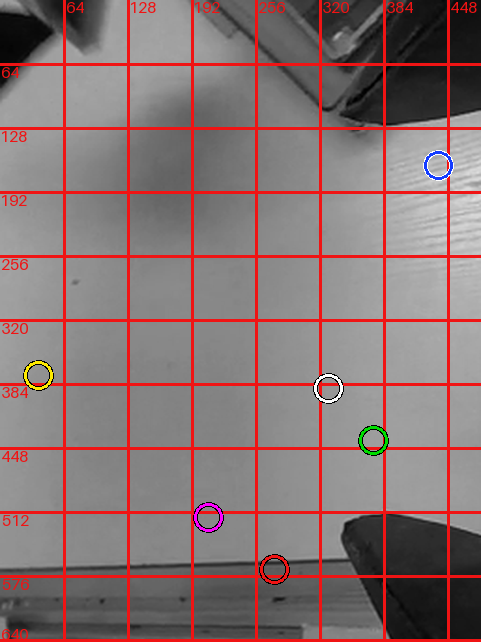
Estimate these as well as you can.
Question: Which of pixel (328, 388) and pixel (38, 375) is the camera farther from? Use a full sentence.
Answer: Comparing how far pixel (328, 388) and pixel (38, 375) are from the camera, the farther is pixel (38, 375).

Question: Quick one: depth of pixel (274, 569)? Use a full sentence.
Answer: Relative to the camera, pixel (274, 569) sits at a depth of 478 millimetres.

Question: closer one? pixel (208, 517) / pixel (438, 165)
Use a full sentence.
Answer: Between pixel (208, 517) and pixel (438, 165), the lens is nearest to pixel (438, 165).

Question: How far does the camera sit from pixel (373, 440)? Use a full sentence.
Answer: Pixel (373, 440) appears at a camera distance of 446 millimetres.

